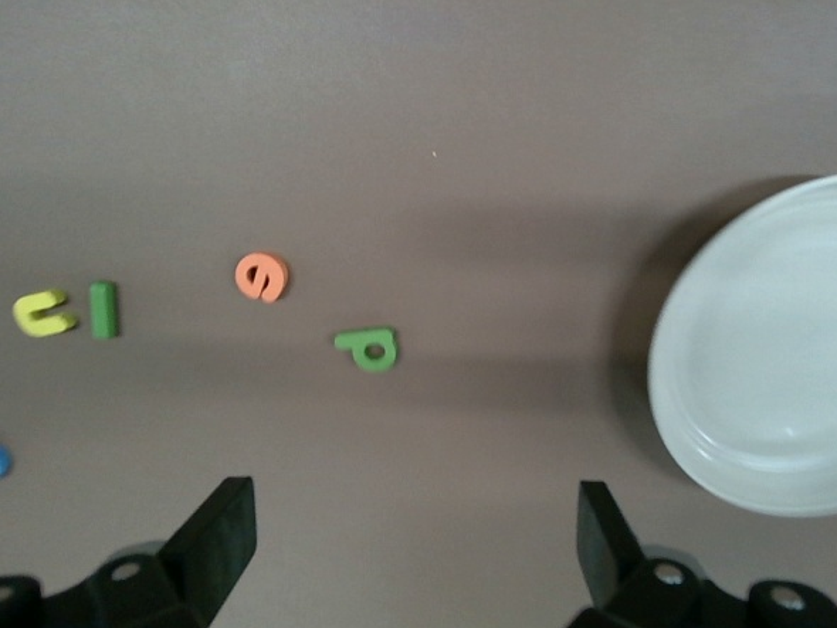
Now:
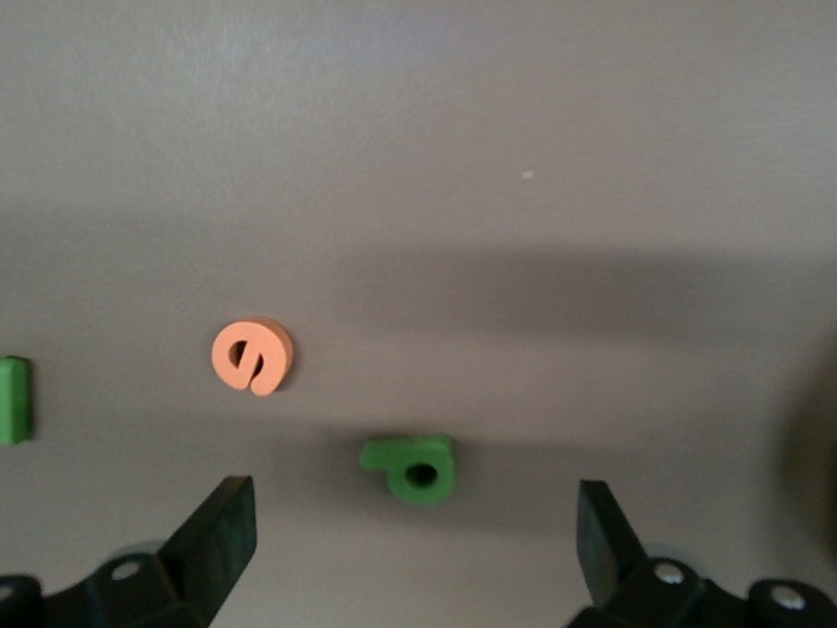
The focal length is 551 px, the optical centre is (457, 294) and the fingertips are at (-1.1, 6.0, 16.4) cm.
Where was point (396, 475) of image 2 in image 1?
[358, 351]
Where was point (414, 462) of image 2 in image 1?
[370, 343]
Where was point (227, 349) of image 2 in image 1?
[245, 272]
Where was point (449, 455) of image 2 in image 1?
[392, 338]
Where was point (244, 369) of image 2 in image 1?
[257, 285]
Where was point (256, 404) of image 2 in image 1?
[264, 309]
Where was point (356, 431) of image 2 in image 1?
[331, 324]
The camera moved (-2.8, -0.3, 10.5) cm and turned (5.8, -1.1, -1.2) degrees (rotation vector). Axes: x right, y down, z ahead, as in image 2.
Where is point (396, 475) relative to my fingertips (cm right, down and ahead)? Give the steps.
In image 1: (358, 351)
Lens distortion: small
Without the rotation = (358, 351) rotated by (-5.8, 1.1, 1.2) degrees = (366, 406)
Parallax in y = 406 - 475 = -69 px
Pixels from centre = 406 - 294 = 112 px
Depth = (focal length · move down - pixels from centre · move ahead) / parallax = (551 · (-0.3) - 112 · 10.5) / (-69) = (-165.3 - 1176) / (-69) = -1341.3 / (-69) = 19.4 cm
Right of the camera = (x - centre x) · depth / focal length = (396 - 457) · 19.4 / 551 = -2.1 cm
Down from the camera = (y - centre y) · depth / focal length = (475 - 294) · 19.4 / 551 = 6.4 cm
Offset = (right, down, depth) - fingertips = (-2.1, 6.4, 19.4) - (-1.1, 6.0, 16.4) = (-1.0, 0.4, 3.0) cm
Between the fingers? no
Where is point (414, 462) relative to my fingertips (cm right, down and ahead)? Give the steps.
In image 1: (370, 343)
Lens distortion: small
Without the rotation = (370, 343) rotated by (-5.8, 1.1, 1.2) degrees = (378, 398)
Parallax in y = 398 - 462 = -64 px
Pixels from centre = 398 - 294 = 104 px
Depth = (focal length · move down - pixels from centre · move ahead) / parallax = (551 · (-0.3) - 104 · 10.5) / (-64) = (-165.3 - 1092) / (-64) = -1257.3 / (-64) = 19.6 cm
Right of the camera = (x - centre x) · depth / focal length = (414 - 457) · 19.6 / 551 = -1.5 cm
Down from the camera = (y - centre y) · depth / focal length = (462 - 294) · 19.6 / 551 = 6.0 cm
Offset = (right, down, depth) - fingertips = (-1.5, 6.0, 19.6) - (-1.1, 6.0, 16.4) = (-0.4, 0.0, 3.2) cm
Between the fingers? no
